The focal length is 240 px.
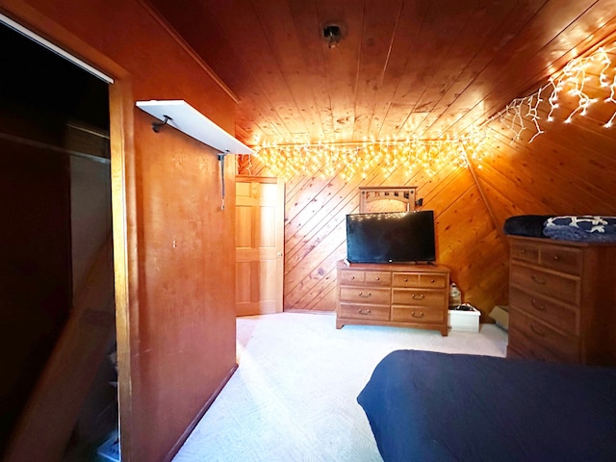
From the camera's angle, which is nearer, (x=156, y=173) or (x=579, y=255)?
(x=156, y=173)

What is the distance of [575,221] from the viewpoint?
1.58 metres

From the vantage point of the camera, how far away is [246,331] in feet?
9.91

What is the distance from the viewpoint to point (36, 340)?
4.38ft

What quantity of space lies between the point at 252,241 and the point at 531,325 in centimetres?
313

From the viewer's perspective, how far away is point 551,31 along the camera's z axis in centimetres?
127

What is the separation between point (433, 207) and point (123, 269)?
136 inches

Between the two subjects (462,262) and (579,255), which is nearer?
(579,255)

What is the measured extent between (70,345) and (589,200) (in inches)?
140

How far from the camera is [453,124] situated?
2.69 m

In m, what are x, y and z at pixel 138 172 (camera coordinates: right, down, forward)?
(-0.81, -0.28, 1.13)

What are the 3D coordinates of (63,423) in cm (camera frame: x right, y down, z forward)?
(-127, 100, 124)

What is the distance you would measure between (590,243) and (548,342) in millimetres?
794

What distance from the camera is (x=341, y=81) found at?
1.80 m

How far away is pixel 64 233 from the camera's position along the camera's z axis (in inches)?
56.7

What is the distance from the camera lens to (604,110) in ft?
4.29

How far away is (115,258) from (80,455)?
3.94 feet

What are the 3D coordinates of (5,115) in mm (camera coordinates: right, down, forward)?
(-1487, -570, 1175)

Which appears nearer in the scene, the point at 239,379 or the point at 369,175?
the point at 239,379

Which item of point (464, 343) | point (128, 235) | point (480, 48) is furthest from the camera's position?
point (464, 343)

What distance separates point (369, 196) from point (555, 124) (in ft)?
6.59

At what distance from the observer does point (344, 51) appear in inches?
57.3

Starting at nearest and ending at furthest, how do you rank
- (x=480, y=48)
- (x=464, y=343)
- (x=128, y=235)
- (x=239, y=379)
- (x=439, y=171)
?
(x=128, y=235) → (x=480, y=48) → (x=239, y=379) → (x=464, y=343) → (x=439, y=171)
